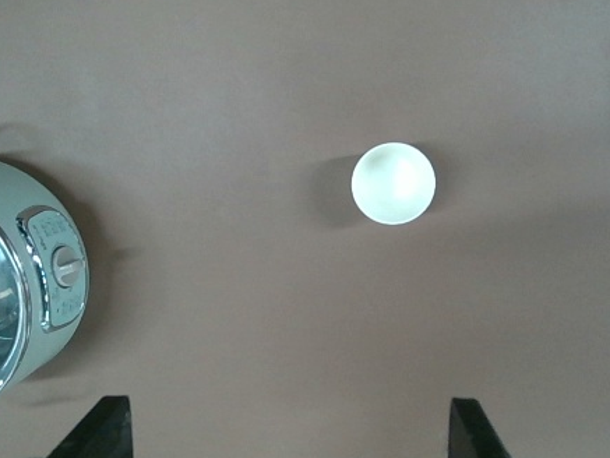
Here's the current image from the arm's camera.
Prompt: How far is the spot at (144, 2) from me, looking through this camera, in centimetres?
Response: Looks like 56.5 cm.

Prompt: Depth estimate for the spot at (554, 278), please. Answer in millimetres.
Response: Estimated at 594 mm.

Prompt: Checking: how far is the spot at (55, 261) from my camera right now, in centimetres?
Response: Depth: 51.8 cm.

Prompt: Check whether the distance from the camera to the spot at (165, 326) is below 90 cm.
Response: yes

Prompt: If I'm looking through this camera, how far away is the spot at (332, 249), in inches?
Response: Roughly 23.7 in.

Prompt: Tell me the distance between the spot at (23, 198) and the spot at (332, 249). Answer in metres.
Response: The distance is about 0.316 m.

